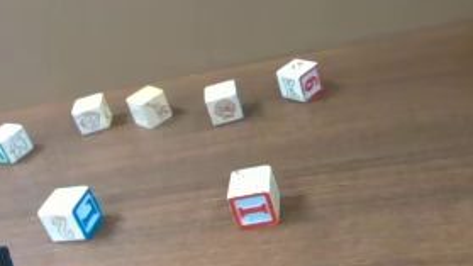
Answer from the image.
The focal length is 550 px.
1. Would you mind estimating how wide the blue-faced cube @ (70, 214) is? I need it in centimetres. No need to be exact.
5
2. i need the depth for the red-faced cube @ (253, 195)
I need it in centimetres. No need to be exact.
38
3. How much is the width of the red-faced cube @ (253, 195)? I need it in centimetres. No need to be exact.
3
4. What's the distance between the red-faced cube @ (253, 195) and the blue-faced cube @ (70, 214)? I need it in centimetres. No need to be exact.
14
